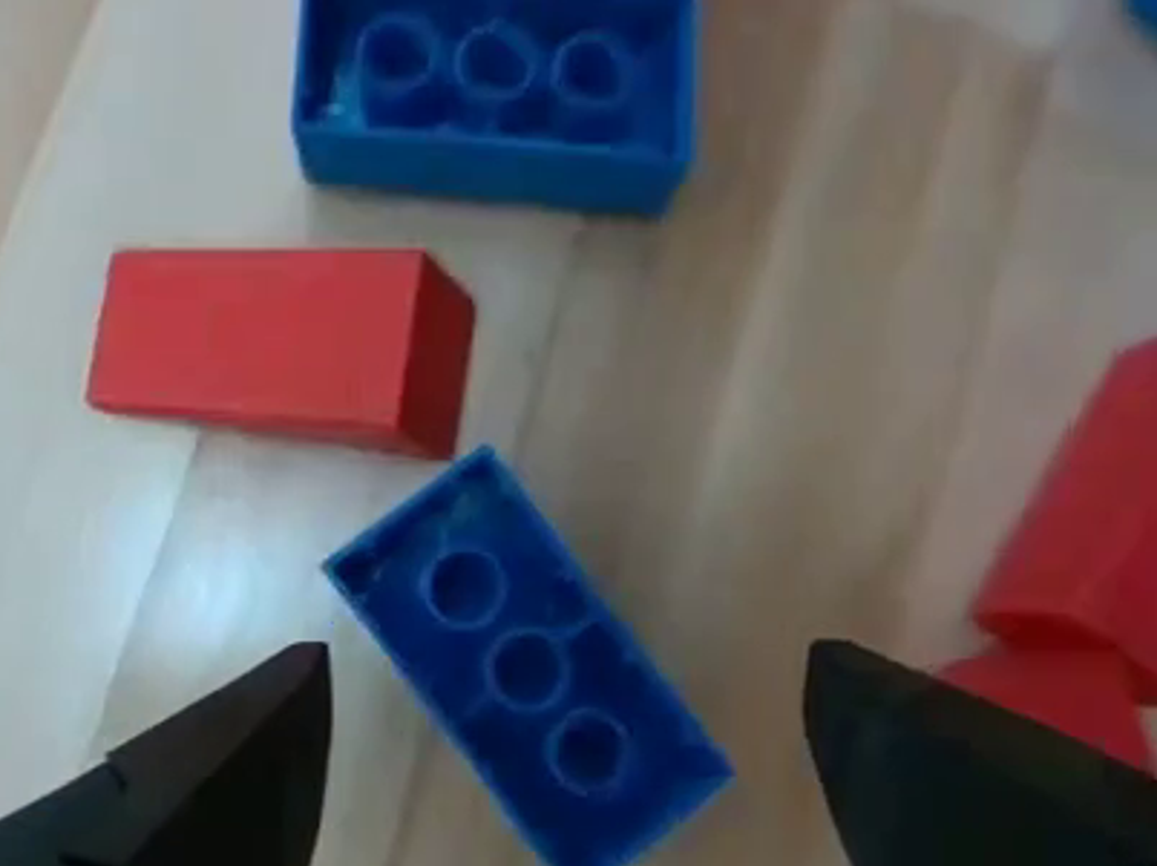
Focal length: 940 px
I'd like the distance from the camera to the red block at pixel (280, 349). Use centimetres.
approx. 14.9 centimetres

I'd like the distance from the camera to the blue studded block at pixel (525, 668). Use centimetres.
approx. 14.5 centimetres

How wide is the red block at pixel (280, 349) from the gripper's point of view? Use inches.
approx. 1.2 inches

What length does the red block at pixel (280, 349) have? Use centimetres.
approx. 6.4 centimetres

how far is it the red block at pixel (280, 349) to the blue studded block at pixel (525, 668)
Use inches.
approx. 2.5 inches

